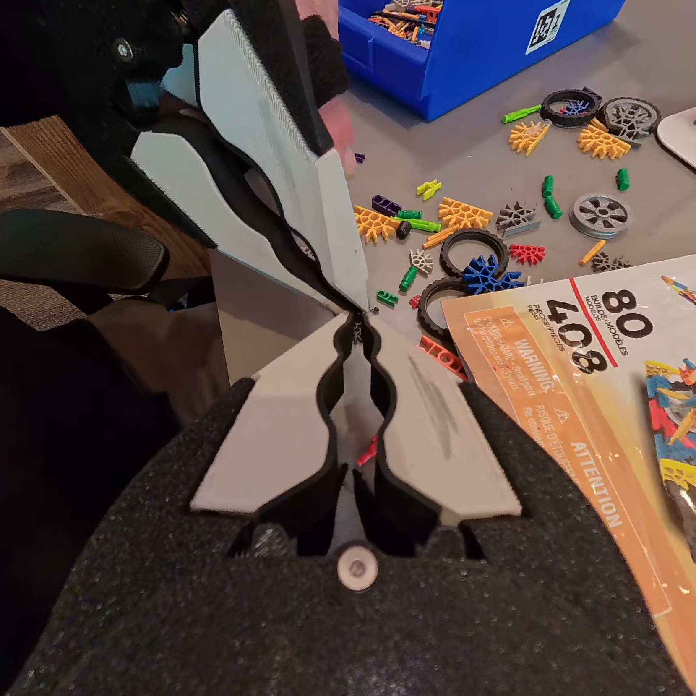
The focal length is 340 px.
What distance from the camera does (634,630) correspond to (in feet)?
0.152

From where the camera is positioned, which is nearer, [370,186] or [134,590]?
[134,590]

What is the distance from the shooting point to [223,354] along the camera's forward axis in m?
0.325

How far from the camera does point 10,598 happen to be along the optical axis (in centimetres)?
14.1

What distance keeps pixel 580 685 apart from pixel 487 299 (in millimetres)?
181

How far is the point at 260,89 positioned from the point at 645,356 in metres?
0.221

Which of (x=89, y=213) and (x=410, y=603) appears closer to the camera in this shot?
(x=410, y=603)

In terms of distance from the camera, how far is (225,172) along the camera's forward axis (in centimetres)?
12.7

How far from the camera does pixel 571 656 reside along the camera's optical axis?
0.042 metres

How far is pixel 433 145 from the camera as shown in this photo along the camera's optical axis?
11.26 inches

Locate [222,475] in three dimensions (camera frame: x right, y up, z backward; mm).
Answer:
(-26, -26, -70)

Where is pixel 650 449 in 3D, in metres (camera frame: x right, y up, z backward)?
(0.148, -0.049, -0.159)

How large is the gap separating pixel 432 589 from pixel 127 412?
26.2cm

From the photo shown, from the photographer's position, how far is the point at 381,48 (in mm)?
271

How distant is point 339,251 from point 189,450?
0.086m

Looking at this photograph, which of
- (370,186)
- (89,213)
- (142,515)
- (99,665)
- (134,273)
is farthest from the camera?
(89,213)

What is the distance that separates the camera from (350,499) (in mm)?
169

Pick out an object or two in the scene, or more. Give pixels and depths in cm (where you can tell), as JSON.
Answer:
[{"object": "grey table", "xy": [676, 58], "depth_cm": 31.2}, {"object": "small grey spoked connector", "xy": [357, 334]}]
